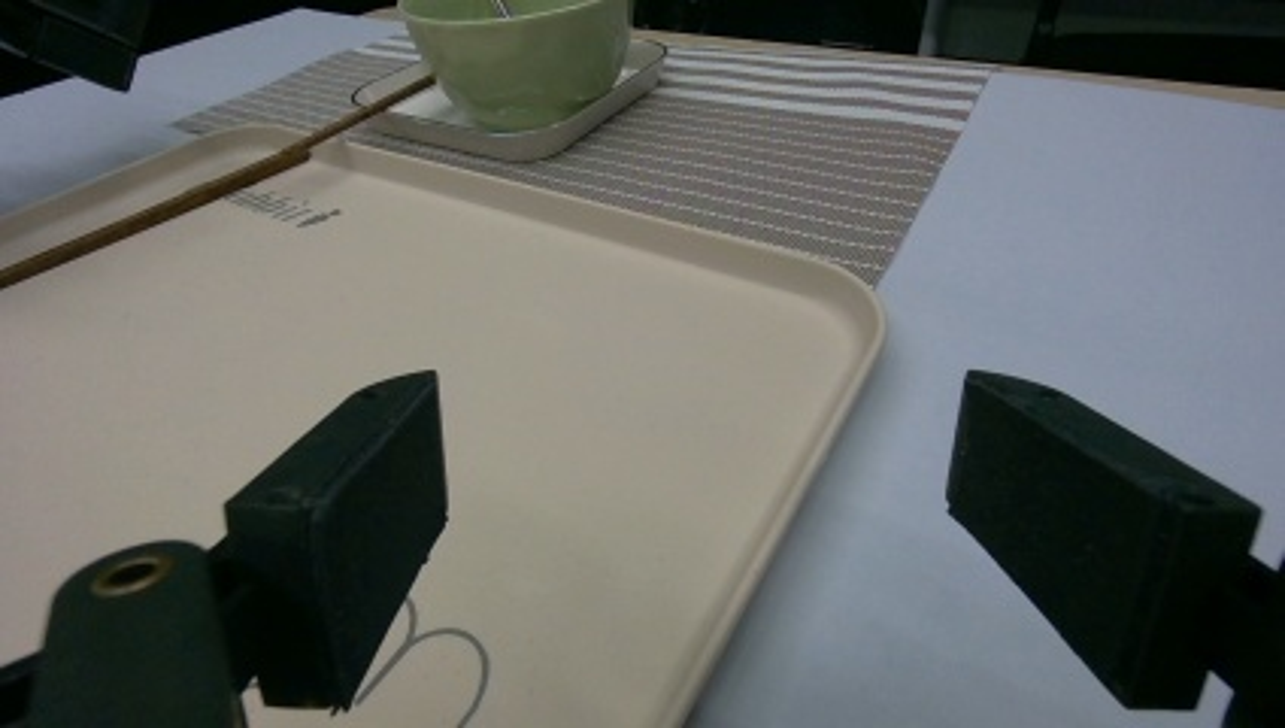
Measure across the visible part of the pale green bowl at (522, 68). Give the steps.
Actual size ~ 9.2 cm
Edge pixels: (431, 65), (619, 65)
Apparent size = 619 - 431 = 188 px
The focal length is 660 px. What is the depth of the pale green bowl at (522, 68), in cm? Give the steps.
Distance from the camera = focal length * actual size / apparent size = 660 * 9.2 / 188 = 32.3 cm
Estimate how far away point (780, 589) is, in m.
0.153
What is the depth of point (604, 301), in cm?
23.8
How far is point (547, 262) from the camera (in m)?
0.260
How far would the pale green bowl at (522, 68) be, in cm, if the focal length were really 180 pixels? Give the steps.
Distance from the camera = focal length * actual size / apparent size = 180 * 9.2 / 188 = 8.8 cm
